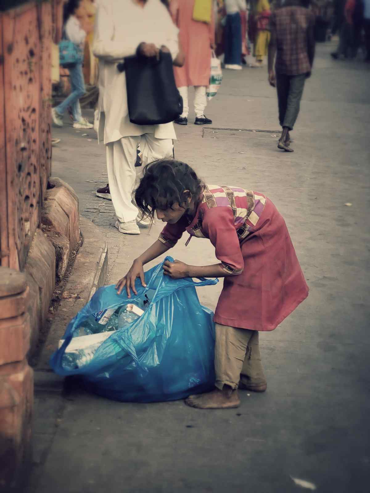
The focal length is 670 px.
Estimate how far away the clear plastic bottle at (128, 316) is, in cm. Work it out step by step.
Edge pixels: (117, 329), (143, 310)
Actual span: about 14.0 cm
Span in the image = sqrt((143 - 117)^2 + (329 - 310)^2) = 32 px
Distance from the camera = focal length * actual span / span in the image = 670 * 14.0 / 32 = 293.1 cm
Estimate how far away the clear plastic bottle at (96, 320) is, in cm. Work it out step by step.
Edge pixels: (83, 334), (115, 309)
Actual span: about 18.1 cm
Span in the image = sqrt((115 - 83)^2 + (334 - 309)^2) = 41 px
Distance from the camera = focal length * actual span / span in the image = 670 * 18.1 / 41 = 295.8 cm
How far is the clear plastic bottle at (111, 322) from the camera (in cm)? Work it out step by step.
Edge pixels: (114, 311), (103, 331)
Actual span: about 10.1 cm
Span in the image = sqrt((114 - 103)^2 + (331 - 311)^2) = 23 px
Distance from the camera = focal length * actual span / span in the image = 670 * 10.1 / 23 = 294.2 cm
